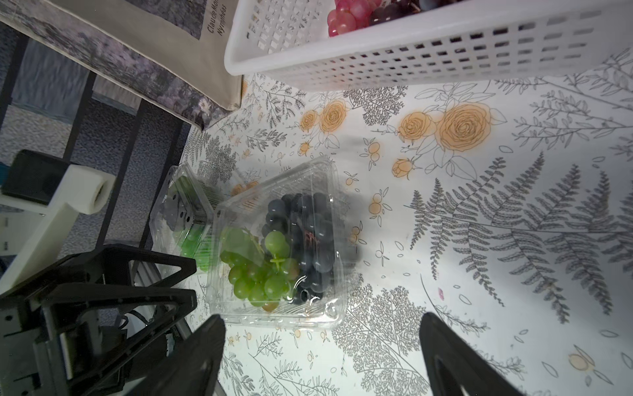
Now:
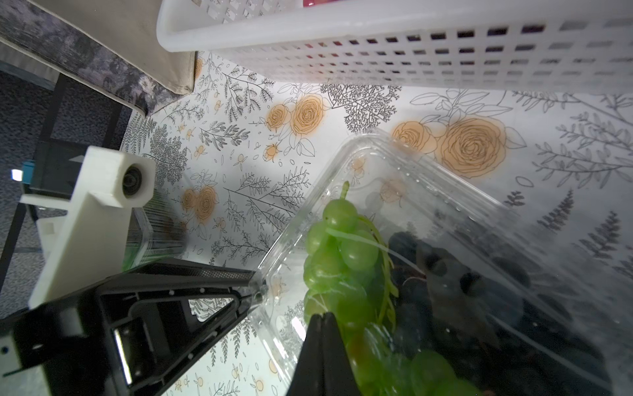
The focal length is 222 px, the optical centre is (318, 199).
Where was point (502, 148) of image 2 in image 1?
[488, 125]
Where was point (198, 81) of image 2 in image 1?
[244, 99]
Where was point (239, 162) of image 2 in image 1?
[279, 159]
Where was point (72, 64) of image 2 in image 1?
[153, 93]
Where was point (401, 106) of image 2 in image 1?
[408, 101]
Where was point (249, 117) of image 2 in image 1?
[286, 123]
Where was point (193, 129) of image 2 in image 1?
[240, 137]
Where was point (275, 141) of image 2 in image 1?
[307, 139]
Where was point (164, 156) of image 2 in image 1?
[217, 161]
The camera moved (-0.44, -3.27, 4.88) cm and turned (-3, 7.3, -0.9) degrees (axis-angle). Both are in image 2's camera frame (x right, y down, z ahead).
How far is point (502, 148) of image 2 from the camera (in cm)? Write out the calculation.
Match in image 1: (488, 125)
Lens distortion: small
Without the rotation = (488, 125) rotated by (3, -7.3, 0.9) degrees = (450, 121)
Shift in x = 450 - 502 = -52 px
Pixels from centre = 450 - 318 = 132 px
Depth = (focal length * move right - pixels from centre * move ahead) / shift = (222 * (-0.44) - 132 * 4.88) / (-52) = (-97.68 - 644.16) / (-52) = -741.84 / (-52) = 14.3 cm
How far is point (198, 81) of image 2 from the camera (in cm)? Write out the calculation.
Match in image 1: (244, 99)
Lens distortion: small, but non-square pixels can throw off triangulation
Estimated depth ≈ 34.9 cm
